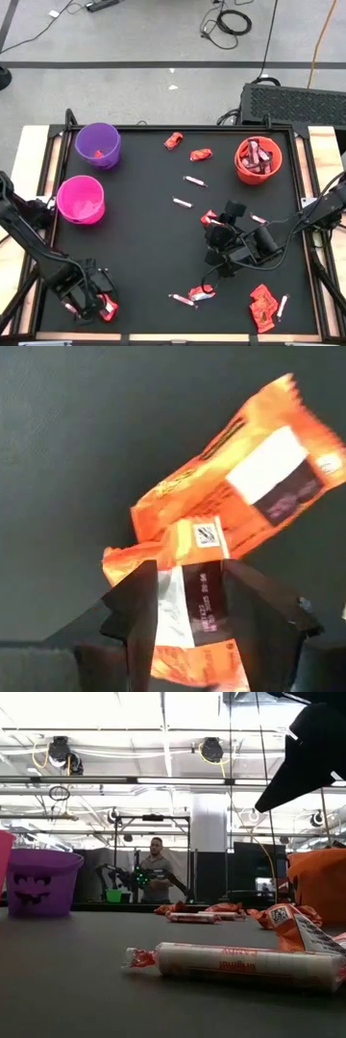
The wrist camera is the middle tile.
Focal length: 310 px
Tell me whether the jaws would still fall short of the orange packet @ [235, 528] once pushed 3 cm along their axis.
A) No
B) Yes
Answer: A
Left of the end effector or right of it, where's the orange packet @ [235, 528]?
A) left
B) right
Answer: B
